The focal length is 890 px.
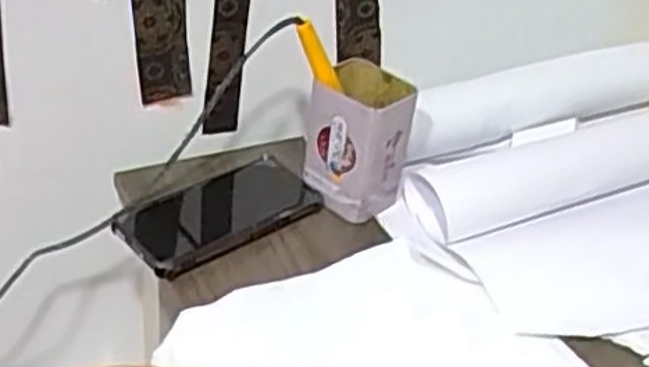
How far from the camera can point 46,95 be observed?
2.473 ft

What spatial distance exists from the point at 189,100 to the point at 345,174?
0.547 feet

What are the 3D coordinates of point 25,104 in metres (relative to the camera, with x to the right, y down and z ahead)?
(-0.256, -0.067, 0.752)

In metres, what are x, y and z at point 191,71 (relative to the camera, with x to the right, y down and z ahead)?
(-0.119, -0.099, 0.785)

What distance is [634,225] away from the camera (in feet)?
2.627

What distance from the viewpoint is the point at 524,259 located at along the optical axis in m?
0.761

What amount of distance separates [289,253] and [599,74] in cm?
36.7

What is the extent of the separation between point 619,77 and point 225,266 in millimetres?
444

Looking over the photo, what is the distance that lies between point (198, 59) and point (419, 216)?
0.781ft

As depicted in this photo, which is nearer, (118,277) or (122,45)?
(122,45)

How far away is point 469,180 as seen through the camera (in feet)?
2.512

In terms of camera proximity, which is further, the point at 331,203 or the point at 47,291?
the point at 47,291

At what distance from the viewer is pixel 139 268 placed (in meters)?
0.889

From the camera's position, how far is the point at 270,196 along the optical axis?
80.3 centimetres

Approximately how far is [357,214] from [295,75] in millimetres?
148

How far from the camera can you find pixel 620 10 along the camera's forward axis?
3.314 ft

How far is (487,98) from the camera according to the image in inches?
33.13

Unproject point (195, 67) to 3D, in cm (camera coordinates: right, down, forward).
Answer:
(-11.5, -10.3, 78.7)

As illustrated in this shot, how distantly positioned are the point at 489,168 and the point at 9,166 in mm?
420

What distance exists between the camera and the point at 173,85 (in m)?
0.788
